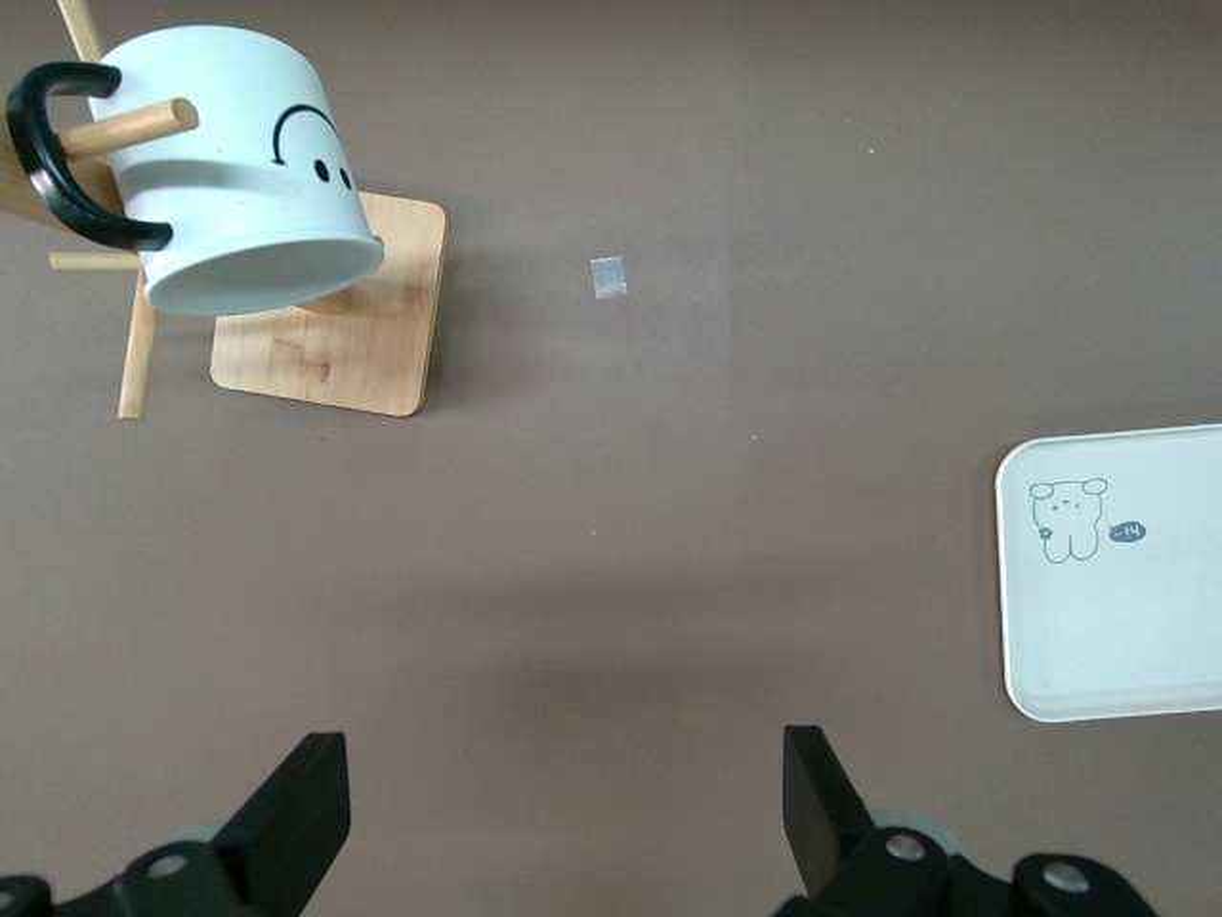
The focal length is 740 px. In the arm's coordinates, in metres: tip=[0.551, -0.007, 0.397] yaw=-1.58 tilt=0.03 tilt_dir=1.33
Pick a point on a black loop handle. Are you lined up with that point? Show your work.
Black loop handle: pixel (35, 144)
Where the gripper would land: (617, 505)
Error right in the picture: about -0.171 m
Error up in the picture: about 0.160 m
Picture right, in the arm's axes = (cos(yaw), sin(yaw)) = (cos(-1.58), sin(-1.58)) = (-0.009, -1.000)
Picture up, in the arm's axes = (-sin(yaw), cos(yaw)) = (1.000, -0.009)
Move = error right * picture right + error up * picture up = -0.171 * (-0.009, -1.000) + 0.160 * (1.000, -0.009) = (0.162, 0.170) m
Target = tip + move = (0.551, -0.007) + (0.162, 0.170) = (0.713, 0.163) m
Length of the move = sqrt(0.162^2 + 0.170^2) = 0.235 m
Lined up (within 0.02 m)? 0.235 >= 0.02, so no
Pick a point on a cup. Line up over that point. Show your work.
Cup: pixel (243, 220)
Where the gripper would land: (617, 505)
Error right in the picture: about -0.124 m
Error up in the picture: about 0.145 m
Picture right, in the arm's axes = (cos(yaw), sin(yaw)) = (cos(-1.58), sin(-1.58)) = (-0.009, -1.000)
Picture up, in the arm's axes = (-sin(yaw), cos(yaw)) = (1.000, -0.009)
Move = error right * picture right + error up * picture up = -0.124 * (-0.009, -1.000) + 0.145 * (1.000, -0.009) = (0.146, 0.123) m
Target = tip + move = (0.551, -0.007) + (0.146, 0.123) = (0.697, 0.116) m
Length of the move = sqrt(0.146^2 + 0.123^2) = 0.191 m
Lined up before the move (within 0.02 m)? 0.191 >= 0.02, so no
